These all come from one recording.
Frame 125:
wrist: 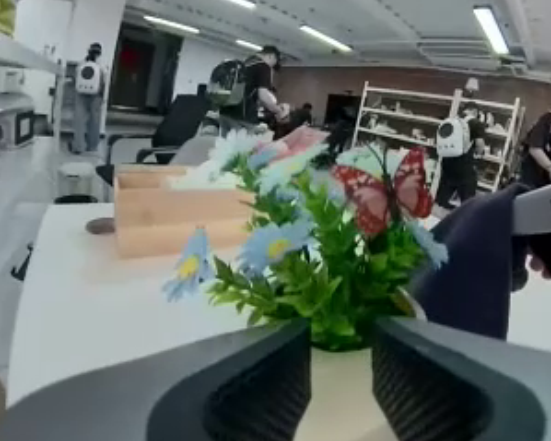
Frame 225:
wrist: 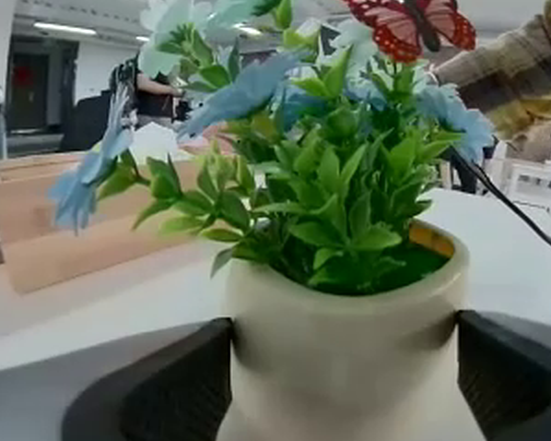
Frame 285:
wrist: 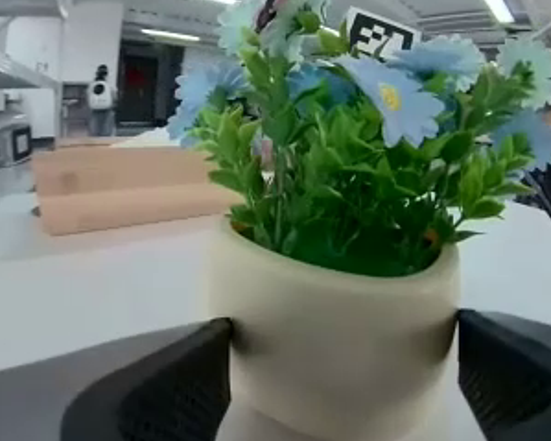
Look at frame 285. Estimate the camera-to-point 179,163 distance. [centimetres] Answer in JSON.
{"answer_cm": 30.1}
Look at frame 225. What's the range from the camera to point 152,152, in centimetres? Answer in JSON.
{"answer_cm": 30.7}
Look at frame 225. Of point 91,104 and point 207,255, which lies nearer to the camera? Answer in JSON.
{"answer": "point 207,255"}
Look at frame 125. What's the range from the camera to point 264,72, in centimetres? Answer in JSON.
{"answer_cm": 236.5}
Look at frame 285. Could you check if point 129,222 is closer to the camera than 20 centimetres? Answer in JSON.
{"answer": false}
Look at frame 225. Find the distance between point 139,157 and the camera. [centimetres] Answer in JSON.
{"answer_cm": 30.2}
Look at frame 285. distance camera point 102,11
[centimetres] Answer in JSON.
{"answer_cm": 391.4}
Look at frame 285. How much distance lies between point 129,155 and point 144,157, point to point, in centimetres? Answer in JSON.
{"answer_cm": 1.5}
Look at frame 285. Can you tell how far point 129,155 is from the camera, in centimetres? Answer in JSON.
{"answer_cm": 27.4}
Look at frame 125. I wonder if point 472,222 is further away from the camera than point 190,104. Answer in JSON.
{"answer": false}
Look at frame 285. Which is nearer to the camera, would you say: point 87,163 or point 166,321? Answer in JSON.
{"answer": "point 166,321"}
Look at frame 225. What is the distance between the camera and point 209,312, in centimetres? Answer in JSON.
{"answer_cm": 20.2}
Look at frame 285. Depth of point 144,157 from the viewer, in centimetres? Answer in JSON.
{"answer_cm": 28.1}
